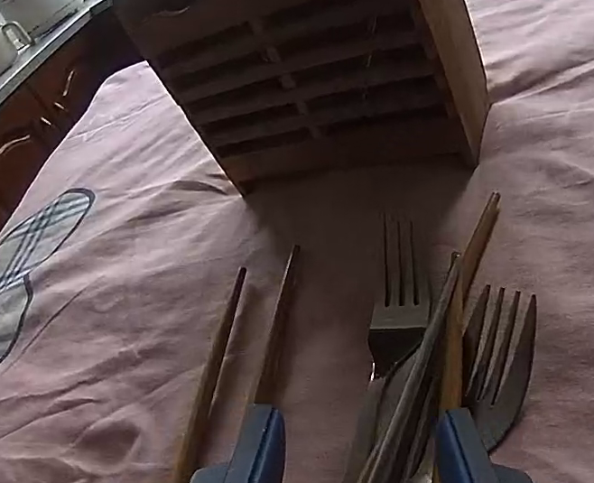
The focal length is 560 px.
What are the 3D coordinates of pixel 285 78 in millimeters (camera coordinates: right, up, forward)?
(-6, 75, 251)

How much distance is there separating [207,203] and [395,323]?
0.170 m

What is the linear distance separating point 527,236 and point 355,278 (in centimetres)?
7.1

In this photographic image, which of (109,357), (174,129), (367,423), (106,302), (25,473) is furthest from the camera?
(174,129)

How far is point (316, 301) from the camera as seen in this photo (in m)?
0.227

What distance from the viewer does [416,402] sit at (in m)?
0.169

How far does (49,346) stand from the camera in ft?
0.977

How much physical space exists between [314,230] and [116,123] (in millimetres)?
363

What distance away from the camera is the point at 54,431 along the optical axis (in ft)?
0.793

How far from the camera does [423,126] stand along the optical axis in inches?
9.53

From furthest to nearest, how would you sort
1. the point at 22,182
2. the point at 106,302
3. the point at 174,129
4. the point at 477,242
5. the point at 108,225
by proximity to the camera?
the point at 22,182 > the point at 174,129 > the point at 108,225 > the point at 106,302 > the point at 477,242

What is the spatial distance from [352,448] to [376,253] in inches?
3.48

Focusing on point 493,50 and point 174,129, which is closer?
point 493,50

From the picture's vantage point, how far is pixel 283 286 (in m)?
0.237

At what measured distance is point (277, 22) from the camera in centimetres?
22.8

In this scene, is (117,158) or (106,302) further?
(117,158)

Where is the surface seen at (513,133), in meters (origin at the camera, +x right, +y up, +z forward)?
(0.102, 0.053, 0.248)

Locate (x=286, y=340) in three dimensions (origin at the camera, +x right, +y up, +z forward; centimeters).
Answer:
(-0.4, -3.9, 21.9)

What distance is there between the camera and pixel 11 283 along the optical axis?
1.277 ft

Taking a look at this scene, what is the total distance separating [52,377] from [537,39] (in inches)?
13.26

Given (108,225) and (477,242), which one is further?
(108,225)

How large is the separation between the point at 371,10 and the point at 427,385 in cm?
14.5

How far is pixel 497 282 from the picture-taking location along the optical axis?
189mm
